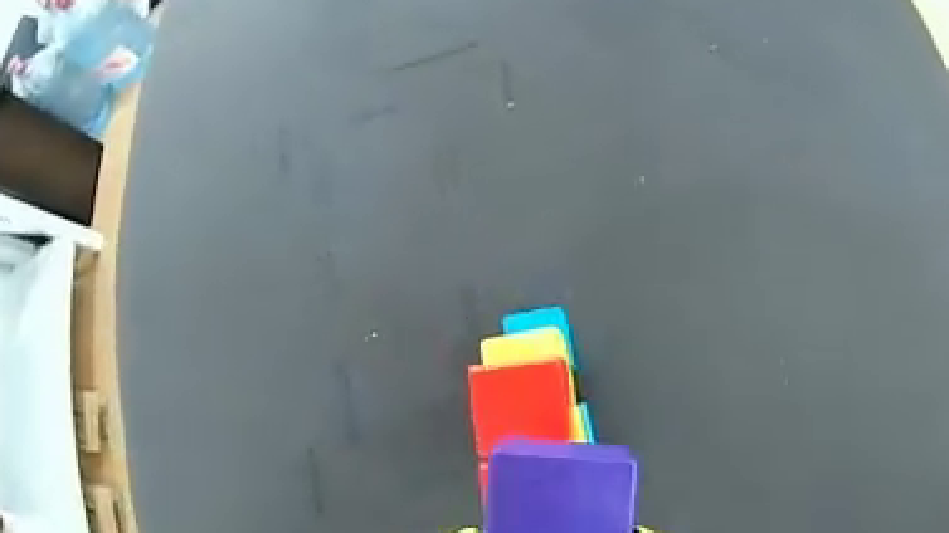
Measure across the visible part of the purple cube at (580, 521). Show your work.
Real span: about 3.1 cm
Endpoints: (487, 516), (633, 525)
Apparent span = sqrt((633 - 487)^2 + (525 - 516)^2) = 146 px
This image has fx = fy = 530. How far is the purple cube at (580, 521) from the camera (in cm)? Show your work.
Distance = focal length * real span / apparent span = 530 * 3.1 / 146 = 11.3 cm
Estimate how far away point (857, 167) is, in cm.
28.7
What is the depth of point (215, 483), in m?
0.30
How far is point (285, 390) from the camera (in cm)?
30.0
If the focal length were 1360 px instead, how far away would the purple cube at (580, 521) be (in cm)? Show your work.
Distance = focal length * real span / apparent span = 1360 * 3.1 / 146 = 28.9 cm
